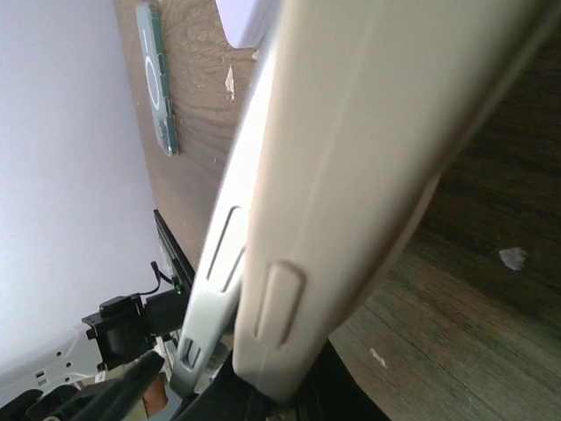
Tell me how far into the scene the point at <507, 241> sits, measured from the camera. (Unit: mm) Number only.

82

Pick the farther one: the point at <399, 341> or the point at <54, 42>.

point at <54, 42>

If you measured straight from the point at <20, 353> to the point at <54, 42> with a ruler, what would you get (mm)? Number only.

507

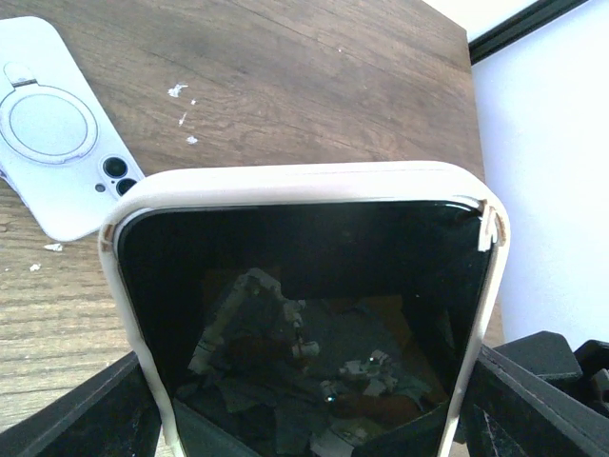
Tell me how far into the scene the point at <525, 92> sits, measured from the camera. (Unit: mm) Number only.

626

Pick the farther one: the point at <393, 144> or the point at <93, 407>.

point at <393, 144>

If you measured straight from the point at <93, 407> to the point at <186, 214> with a ruler, what would you get (mm)? Number only.

37

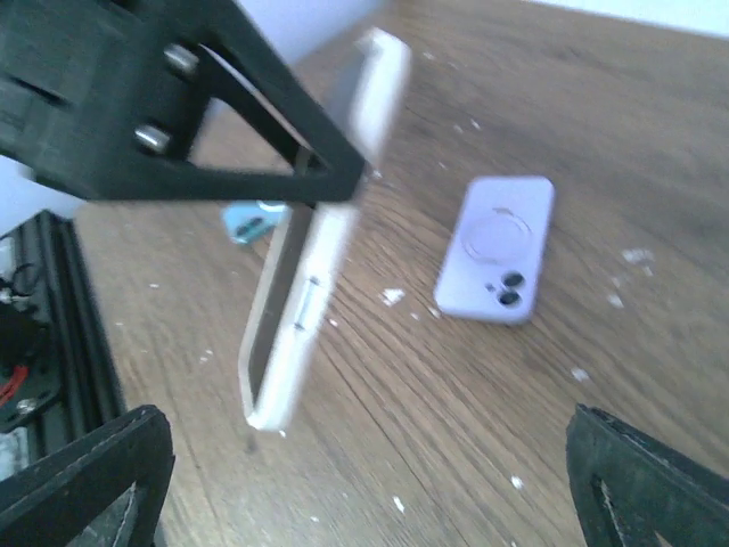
Tell me how far into the scene the point at <83, 470> sits, measured from the camera. (Unit: mm) Number only.

66

Pick the farther one: the point at <453, 386> or the point at <242, 230>.

point at <242, 230>

If you measured straight from the point at <401, 125> to the point at <453, 386> with a ruler, what would you get (mm)? Number only.

338

